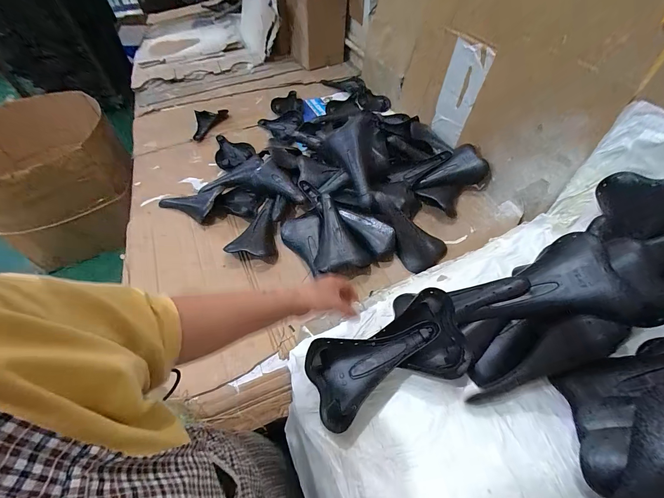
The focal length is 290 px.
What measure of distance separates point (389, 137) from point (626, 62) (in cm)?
59.9

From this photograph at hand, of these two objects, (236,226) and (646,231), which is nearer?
(646,231)

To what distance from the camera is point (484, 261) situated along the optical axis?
72.3cm

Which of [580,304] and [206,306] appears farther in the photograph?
[580,304]

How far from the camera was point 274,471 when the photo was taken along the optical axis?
59.3 cm

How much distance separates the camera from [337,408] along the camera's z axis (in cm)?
51.0

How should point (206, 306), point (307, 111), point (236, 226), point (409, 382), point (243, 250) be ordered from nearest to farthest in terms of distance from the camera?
1. point (206, 306)
2. point (409, 382)
3. point (243, 250)
4. point (236, 226)
5. point (307, 111)

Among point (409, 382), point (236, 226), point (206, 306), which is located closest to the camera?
point (206, 306)

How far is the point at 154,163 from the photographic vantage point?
1.22m

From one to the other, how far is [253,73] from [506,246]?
5.116 feet

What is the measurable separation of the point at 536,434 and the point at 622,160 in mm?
567

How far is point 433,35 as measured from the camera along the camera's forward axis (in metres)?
1.07

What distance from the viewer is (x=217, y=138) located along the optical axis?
1.27m

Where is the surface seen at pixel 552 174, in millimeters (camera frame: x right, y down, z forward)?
(586, -198, 776)

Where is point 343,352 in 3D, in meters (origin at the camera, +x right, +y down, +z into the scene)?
(0.022, 0.196, 0.553)

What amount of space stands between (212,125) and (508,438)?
4.878 feet

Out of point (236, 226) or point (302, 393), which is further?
point (236, 226)

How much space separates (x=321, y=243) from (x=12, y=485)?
706 millimetres

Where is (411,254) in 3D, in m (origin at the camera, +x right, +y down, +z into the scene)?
(0.215, 0.016, 0.792)

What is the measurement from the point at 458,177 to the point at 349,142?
404 mm

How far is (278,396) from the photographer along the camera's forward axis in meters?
0.66

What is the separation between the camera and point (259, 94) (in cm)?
156.6

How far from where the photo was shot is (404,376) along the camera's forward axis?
550 millimetres
